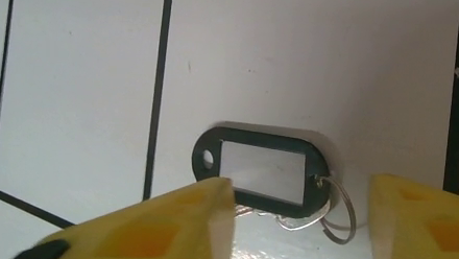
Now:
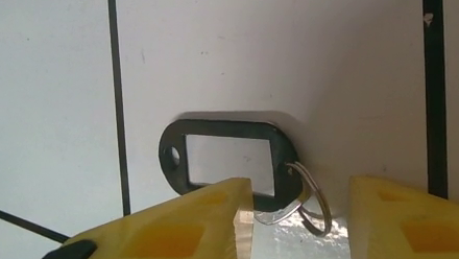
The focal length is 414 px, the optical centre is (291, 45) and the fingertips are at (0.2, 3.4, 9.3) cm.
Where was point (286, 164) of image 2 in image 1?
[317, 177]
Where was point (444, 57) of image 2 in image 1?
out of view
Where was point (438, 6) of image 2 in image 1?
out of view
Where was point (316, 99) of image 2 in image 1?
[351, 124]
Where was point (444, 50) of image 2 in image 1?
out of view
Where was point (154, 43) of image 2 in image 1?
[203, 55]
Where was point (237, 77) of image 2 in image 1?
[280, 96]
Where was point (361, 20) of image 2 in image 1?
[400, 64]
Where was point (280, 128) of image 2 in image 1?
[315, 146]
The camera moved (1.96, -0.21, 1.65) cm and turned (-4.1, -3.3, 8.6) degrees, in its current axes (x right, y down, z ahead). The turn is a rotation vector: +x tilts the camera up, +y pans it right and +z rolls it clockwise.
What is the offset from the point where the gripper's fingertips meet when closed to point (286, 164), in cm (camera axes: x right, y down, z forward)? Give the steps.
Same point in image 1: (317, 177)
Lens distortion: small
With the camera's turn undone = (317, 177) rotated by (4.1, 3.3, -8.6) degrees = (357, 139)
Shift in x = 357 - 286 = 71 px
Pixels from centre = 357 - 291 = 66 px
Depth = (focal length × move right - pixels from centre × move ahead) / shift = (414 × 1.96 - 66 × 1.65) / 71 = (811.44 - 108.9) / 71 = 702.54 / 71 = 9.9 cm
Right of the camera = (x - centre x) × depth / focal length = (286 - 291) × 9.9 / 414 = -0.1 cm
Down from the camera = (y - centre y) × depth / focal length = (164 - 45) × 9.9 / 414 = 2.8 cm
From the fingertips = (right, down, depth) - fingertips = (-0.1, 2.8, 9.9) - (0.2, 3.4, 9.3) = (-0.3, -0.6, 0.6) cm
If I closed now, would that point be between the fingertips? maybe
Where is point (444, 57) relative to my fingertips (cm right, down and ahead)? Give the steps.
Same point in image 1: out of view, so can't triangulate
Depth by eye ≈ 8.2 cm
Right of the camera = (x - centre x) × depth / focal length = (444 - 291) × 8.2 / 414 = 3.0 cm
Down from the camera = (y - centre y) × depth / focal length = (57 - 45) × 8.2 / 414 = 0.2 cm
From the fingertips = (right, down, depth) - fingertips = (3.0, 0.2, 8.2) - (0.2, 3.4, 9.3) = (2.8, -3.2, -1.1) cm
If I closed now, would that point be between the fingertips? no
